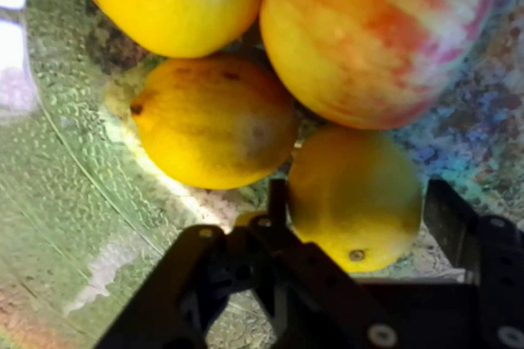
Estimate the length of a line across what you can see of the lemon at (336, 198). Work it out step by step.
Real span ≈ 5.3 cm
Opposite edges: (288, 193), (422, 208)
Span in pixels = √((422 - 288)² + (208 - 193)²) = 135 px
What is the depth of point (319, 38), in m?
0.10
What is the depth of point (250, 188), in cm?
21.0
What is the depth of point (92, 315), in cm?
16.2
